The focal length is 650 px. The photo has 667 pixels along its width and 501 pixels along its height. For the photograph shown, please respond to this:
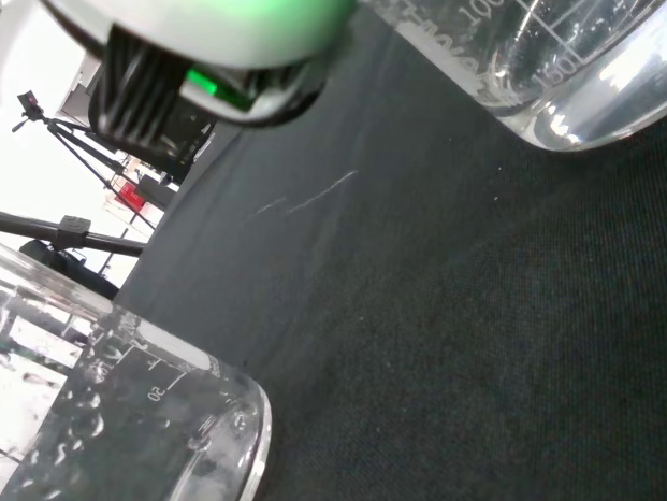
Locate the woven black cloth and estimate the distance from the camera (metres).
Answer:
(457, 316), 0.134 metres

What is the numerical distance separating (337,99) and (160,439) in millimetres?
231

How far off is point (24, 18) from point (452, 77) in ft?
13.44

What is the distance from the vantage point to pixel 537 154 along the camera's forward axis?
5.69 inches

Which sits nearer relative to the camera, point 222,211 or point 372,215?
point 372,215

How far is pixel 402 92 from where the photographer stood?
10.16 inches

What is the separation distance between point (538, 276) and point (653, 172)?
26mm

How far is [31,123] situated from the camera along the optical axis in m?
3.84

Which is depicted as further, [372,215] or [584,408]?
[372,215]

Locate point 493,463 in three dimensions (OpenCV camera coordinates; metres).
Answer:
(0.025, 0.033, 0.102)

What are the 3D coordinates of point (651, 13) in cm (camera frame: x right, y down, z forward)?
(5.2, -3.9, 10.7)

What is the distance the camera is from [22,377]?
0.15m

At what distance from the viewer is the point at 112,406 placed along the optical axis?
0.511 feet

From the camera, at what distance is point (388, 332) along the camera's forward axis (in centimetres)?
15.4

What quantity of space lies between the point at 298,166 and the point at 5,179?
160.00 inches

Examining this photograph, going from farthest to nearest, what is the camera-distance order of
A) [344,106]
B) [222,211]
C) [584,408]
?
[222,211] > [344,106] > [584,408]

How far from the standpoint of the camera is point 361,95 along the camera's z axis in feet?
1.02

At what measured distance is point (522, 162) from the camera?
0.15 m
